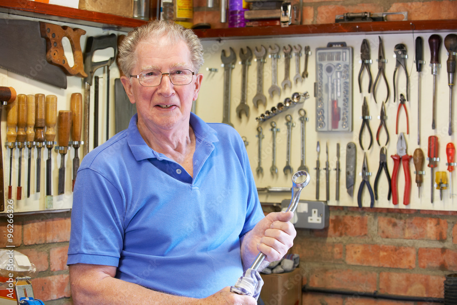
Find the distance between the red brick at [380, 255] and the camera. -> I'd estimate 209.0 cm.
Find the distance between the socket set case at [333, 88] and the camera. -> I'd estimate 208.0 cm.
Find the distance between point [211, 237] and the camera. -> I'd estimate 148.0 cm.
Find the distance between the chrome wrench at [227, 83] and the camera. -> I'd estimate 216.5 cm.
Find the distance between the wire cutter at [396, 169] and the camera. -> I'd estimate 202.9 cm.
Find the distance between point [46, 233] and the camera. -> I'd estimate 195.8 cm.
